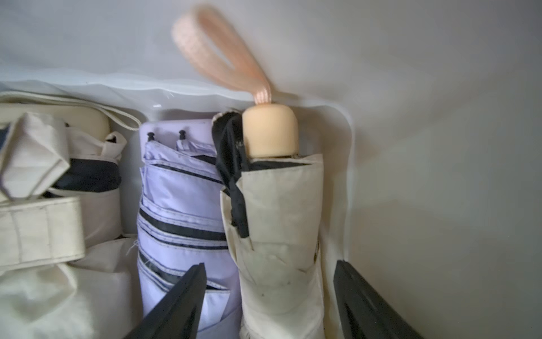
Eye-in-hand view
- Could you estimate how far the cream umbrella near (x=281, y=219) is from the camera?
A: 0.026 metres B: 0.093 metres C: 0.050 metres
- B: 0.093 metres
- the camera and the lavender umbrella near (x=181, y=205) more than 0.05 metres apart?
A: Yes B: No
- A: Yes
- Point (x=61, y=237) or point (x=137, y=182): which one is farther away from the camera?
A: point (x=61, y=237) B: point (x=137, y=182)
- B: point (x=137, y=182)
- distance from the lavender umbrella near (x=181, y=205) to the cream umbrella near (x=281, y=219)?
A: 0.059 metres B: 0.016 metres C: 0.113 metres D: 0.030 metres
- A: 0.059 metres
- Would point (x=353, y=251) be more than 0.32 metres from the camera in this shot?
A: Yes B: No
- B: No
